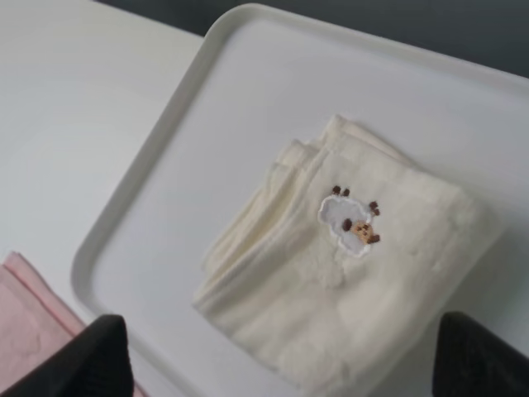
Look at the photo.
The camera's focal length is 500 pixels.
[INFO] nearest to gripper (the tray at column 249, row 74 | the cream towel at column 355, row 282): cream towel
[INFO] left/right shift for the pink towel at column 21, row 323 (millimetres; use signs: + is left): 187
[INFO] gripper advance to level with the pink towel at column 21, row 323 (millimetres): 236
